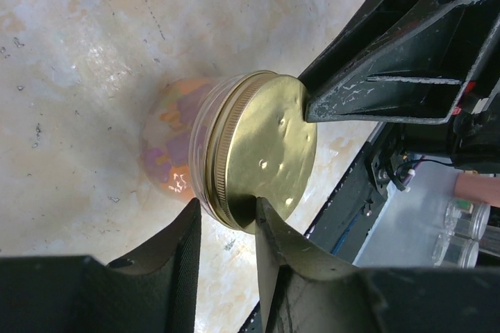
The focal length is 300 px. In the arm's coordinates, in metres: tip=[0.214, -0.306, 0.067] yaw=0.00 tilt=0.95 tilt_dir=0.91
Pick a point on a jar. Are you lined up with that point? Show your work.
Jar: pixel (228, 140)
Going straight down, the gripper lands at: (228, 205)
Gap right in the picture ≈ -0.012 m
Gap up in the picture ≈ 0.034 m
Picture right, in the arm's axes = (cos(yaw), sin(yaw)) = (cos(0.00), sin(0.00)) = (1.000, 0.000)
Picture up, in the arm's axes = (-sin(yaw), cos(yaw)) = (0.000, 1.000)
Move = gap right * picture right + gap up * picture up = -0.012 * (1.000, 0.000) + 0.034 * (0.000, 1.000) = (-0.012, 0.034) m
New position = tip + move = (0.214, -0.306) + (-0.012, 0.034) = (0.202, -0.272) m
Length of the move = sqrt((-0.012)^2 + 0.034^2) = 0.036 m
Lined up (within 0.02 m)? 0.036 >= 0.02, so no
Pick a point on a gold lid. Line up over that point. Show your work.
Gold lid: pixel (261, 149)
Going straight down, the gripper lands at: (228, 205)
Gap right in the picture ≈ 0.008 m
Gap up in the picture ≈ 0.029 m
Picture right, in the arm's axes = (cos(yaw), sin(yaw)) = (cos(0.00), sin(0.00)) = (1.000, 0.000)
Picture up, in the arm's axes = (-sin(yaw), cos(yaw)) = (0.000, 1.000)
Move = gap right * picture right + gap up * picture up = 0.008 * (1.000, 0.000) + 0.029 * (0.000, 1.000) = (0.008, 0.029) m
New position = tip + move = (0.214, -0.306) + (0.008, 0.029) = (0.222, -0.277) m
Length of the move = sqrt(0.008^2 + 0.029^2) = 0.030 m
Lined up before the move (within 0.02 m)? 0.030 >= 0.02, so no
